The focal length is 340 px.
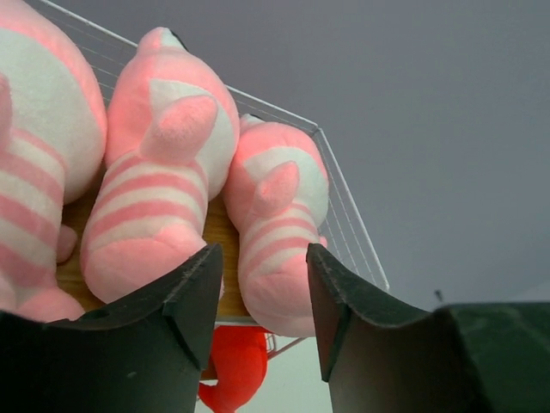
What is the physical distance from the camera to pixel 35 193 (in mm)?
141

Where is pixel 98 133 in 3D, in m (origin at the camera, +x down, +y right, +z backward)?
(-0.043, -0.100, -0.186)

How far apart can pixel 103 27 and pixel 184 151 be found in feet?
0.95

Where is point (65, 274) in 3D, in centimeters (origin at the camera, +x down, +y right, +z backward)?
(3.7, -12.5, -19.6)

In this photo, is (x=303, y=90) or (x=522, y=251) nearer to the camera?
(x=303, y=90)

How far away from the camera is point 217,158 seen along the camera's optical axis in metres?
0.21

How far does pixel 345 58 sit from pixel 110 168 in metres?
0.32

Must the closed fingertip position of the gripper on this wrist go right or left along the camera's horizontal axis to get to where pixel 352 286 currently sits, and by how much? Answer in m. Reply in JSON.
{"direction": "right", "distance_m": 0.026}

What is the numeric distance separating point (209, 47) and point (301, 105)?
5.31 inches

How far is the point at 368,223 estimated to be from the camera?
633 millimetres

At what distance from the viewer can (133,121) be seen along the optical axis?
0.19 m

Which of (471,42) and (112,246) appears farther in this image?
(471,42)

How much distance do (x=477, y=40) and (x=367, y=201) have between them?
283 mm

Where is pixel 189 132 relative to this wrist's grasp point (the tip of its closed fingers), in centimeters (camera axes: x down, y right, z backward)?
(-5.5, -3.8, -1.8)

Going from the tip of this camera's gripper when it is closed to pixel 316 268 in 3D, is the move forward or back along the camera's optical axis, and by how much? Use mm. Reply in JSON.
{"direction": "back", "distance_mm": 33}

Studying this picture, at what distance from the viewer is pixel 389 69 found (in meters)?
0.41

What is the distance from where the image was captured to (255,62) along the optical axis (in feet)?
1.31

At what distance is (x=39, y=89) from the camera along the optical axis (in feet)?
0.48

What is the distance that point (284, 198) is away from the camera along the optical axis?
220mm

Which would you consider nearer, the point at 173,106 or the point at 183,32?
the point at 173,106

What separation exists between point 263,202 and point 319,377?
0.67 metres

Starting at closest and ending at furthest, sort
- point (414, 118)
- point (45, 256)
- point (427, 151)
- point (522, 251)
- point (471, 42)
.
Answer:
point (45, 256), point (471, 42), point (414, 118), point (427, 151), point (522, 251)

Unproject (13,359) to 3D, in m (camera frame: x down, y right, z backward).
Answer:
(0.017, -0.030, -0.038)

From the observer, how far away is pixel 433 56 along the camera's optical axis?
401mm

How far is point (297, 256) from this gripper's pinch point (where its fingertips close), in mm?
61

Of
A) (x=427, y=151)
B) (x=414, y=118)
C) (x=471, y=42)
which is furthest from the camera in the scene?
(x=427, y=151)

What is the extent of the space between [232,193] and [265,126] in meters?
0.06
